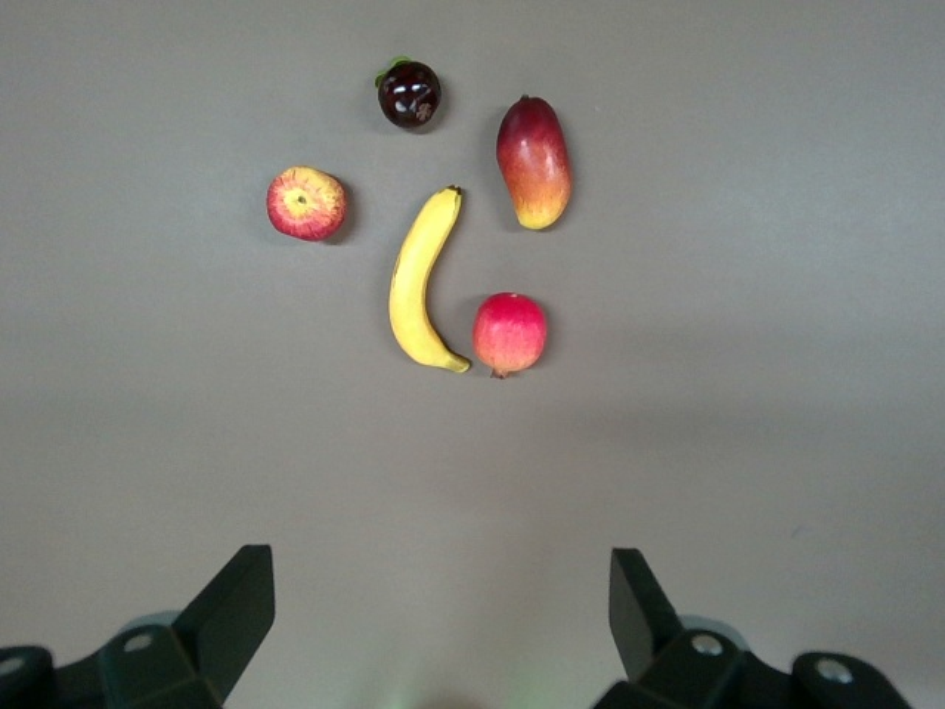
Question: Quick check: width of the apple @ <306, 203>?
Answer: Around 0.073 m, I'd say.

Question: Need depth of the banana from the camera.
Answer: Close to 0.585 m.

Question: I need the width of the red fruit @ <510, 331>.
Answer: About 0.071 m.

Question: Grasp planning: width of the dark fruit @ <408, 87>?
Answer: About 0.059 m across.

